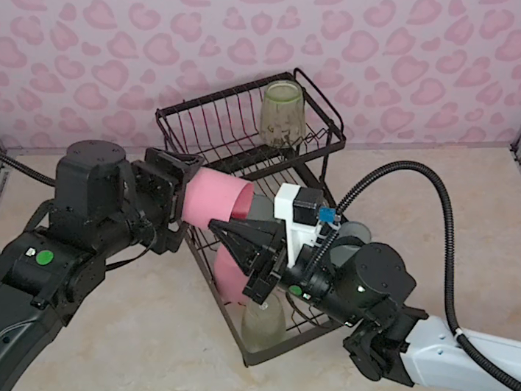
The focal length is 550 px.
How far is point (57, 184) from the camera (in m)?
0.518
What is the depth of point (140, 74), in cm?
111.4
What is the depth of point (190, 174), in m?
0.637
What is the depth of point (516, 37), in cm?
105.6
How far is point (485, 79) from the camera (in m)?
1.131
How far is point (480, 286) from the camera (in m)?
1.010
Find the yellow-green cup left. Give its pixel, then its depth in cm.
(282, 101), 91.2 cm
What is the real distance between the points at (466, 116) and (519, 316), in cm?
45.6
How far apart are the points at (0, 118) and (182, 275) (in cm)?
54.5
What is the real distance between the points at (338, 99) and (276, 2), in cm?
26.7
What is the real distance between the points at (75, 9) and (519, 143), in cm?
98.7
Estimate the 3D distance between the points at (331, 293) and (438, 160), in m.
0.711
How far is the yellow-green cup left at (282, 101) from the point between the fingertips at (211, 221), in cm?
33.2
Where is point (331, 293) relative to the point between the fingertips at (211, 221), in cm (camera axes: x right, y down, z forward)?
13.7, 8.0, -3.4
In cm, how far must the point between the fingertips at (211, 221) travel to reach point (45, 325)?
24.0
